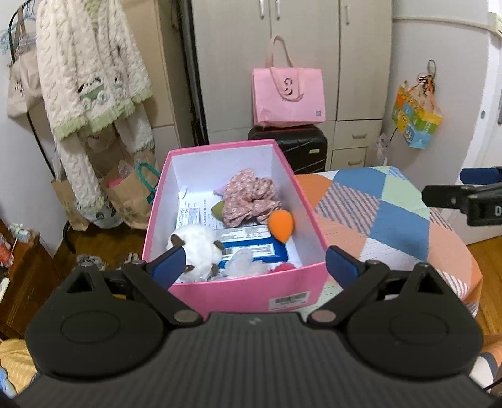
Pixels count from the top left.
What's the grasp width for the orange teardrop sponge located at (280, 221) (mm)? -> About 45 mm.
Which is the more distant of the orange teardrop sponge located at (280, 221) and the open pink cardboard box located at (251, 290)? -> The orange teardrop sponge, I'd say.
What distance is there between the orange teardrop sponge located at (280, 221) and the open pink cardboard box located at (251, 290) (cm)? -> Somewhere around 14.6 cm.
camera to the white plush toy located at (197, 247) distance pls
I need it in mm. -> It's about 280 mm away.
